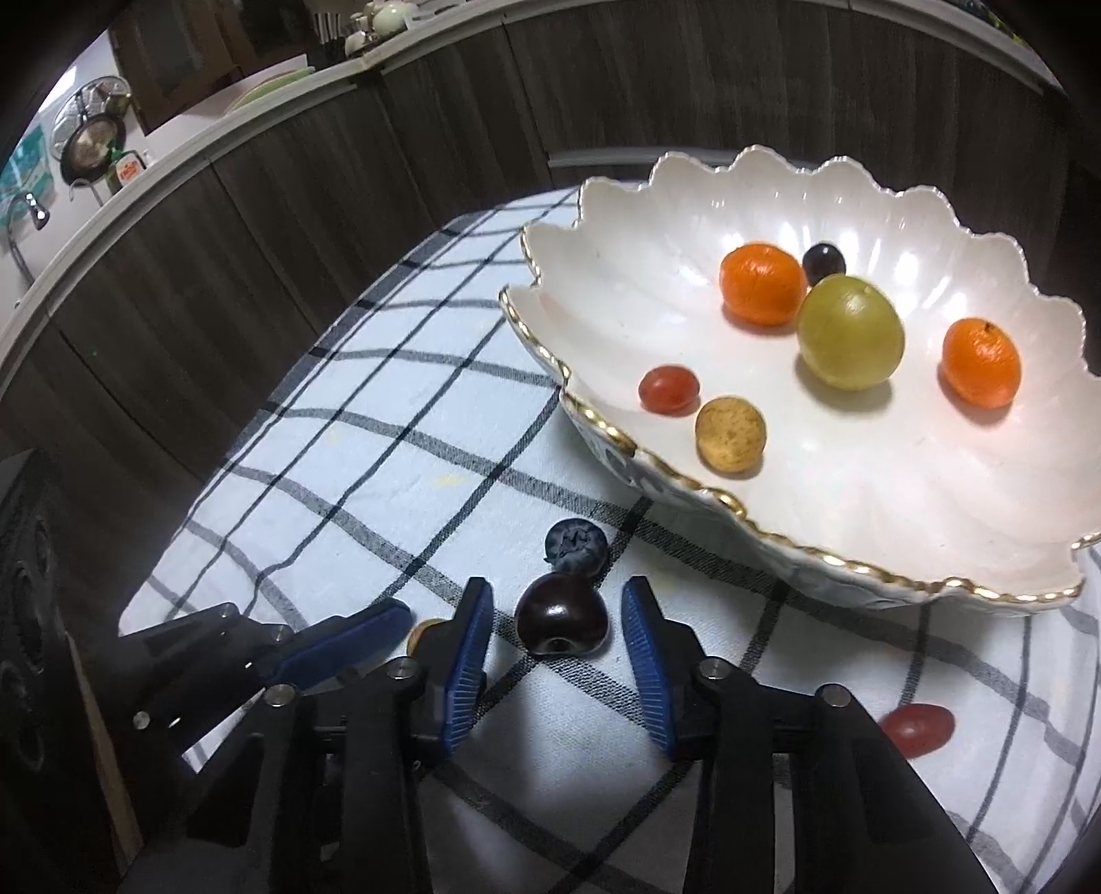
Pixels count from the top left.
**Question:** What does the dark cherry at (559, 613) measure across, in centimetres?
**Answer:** 2.7 centimetres.

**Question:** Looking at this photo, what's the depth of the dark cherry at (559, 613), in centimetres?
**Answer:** 11.6 centimetres.

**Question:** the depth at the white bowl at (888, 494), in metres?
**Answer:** 0.121 metres.

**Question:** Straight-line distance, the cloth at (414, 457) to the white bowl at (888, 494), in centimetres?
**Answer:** 20.2 centimetres.

